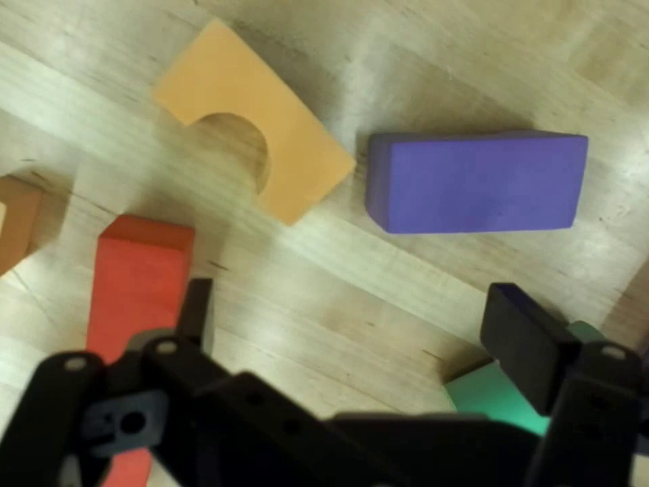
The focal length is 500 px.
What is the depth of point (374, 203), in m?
0.216
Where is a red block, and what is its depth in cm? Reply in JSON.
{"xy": [137, 290], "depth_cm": 20.4}
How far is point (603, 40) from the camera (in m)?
0.213
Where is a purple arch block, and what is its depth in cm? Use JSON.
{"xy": [483, 182], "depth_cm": 19.2}
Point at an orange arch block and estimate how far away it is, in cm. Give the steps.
Position in the image: (280, 116)
Edge pixels: (182, 54), (325, 195)
Span in pixels = sqrt((325 - 182)^2 + (195 - 54)^2) = 201 px
Physical span: about 7.4 cm
Distance = focal length * physical span / span in pixels = 500 * 7.4 / 201 = 18.4 cm
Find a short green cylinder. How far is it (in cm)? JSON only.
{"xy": [495, 395], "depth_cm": 22.9}
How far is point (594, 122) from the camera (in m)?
0.223
